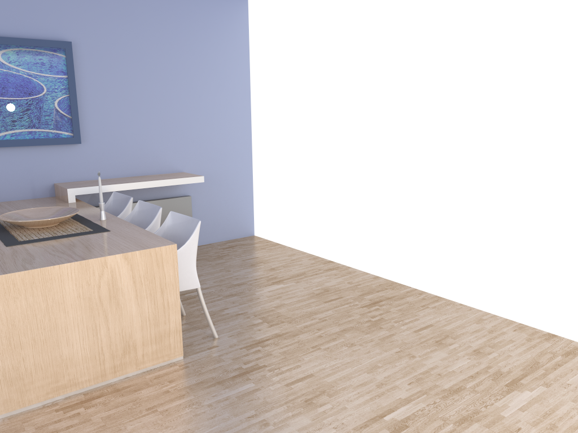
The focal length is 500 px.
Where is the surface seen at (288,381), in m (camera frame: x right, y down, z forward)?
(0.00, 0.91, 2.75)

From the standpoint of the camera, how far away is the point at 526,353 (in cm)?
304

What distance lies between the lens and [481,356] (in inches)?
119

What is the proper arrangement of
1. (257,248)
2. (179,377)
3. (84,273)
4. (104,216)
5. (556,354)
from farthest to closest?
(257,248)
(104,216)
(556,354)
(179,377)
(84,273)

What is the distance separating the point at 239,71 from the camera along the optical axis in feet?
18.4

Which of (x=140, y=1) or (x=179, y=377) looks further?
(x=140, y=1)

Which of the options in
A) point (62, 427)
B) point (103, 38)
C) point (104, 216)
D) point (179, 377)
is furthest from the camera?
point (103, 38)

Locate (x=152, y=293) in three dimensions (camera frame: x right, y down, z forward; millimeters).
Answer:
(-772, 436, 2834)

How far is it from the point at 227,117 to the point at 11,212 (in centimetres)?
269

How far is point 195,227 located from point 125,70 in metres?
2.35

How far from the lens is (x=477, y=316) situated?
360 cm

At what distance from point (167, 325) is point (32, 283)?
79 cm

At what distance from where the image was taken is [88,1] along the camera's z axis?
4.55 m

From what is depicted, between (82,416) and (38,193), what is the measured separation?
2.71 meters

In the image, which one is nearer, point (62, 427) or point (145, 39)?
point (62, 427)

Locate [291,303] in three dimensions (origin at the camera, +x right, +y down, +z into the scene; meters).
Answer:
(0.02, 0.68, 3.88)

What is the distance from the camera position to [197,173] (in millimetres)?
5475

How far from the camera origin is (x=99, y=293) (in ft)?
8.69

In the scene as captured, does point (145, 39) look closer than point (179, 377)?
No

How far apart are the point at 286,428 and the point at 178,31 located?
4140 mm

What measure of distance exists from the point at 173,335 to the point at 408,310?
1745 mm

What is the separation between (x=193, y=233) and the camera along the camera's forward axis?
3114 mm

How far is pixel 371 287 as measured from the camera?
13.8ft
